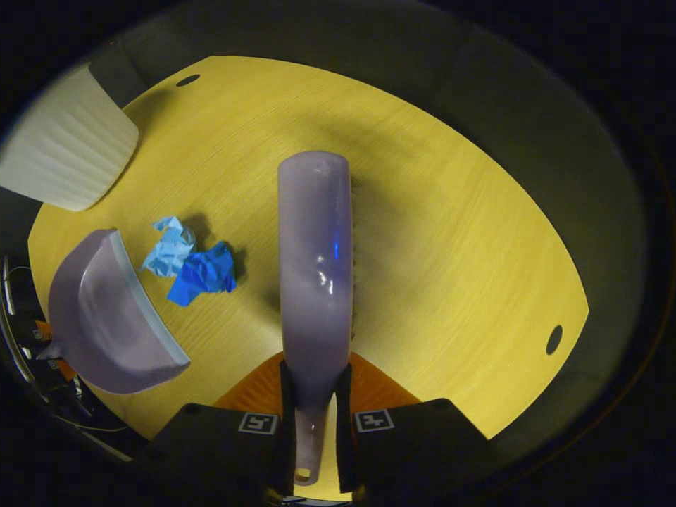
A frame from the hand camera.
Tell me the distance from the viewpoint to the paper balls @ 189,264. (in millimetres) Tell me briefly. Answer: It's roughly 158 millimetres from the lens.
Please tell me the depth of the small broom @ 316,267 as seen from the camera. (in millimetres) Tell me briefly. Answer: 98 millimetres.
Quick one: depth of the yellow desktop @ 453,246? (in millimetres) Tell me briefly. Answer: 215 millimetres from the camera.
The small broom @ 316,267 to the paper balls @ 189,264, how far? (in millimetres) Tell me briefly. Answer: Estimated: 127 millimetres.
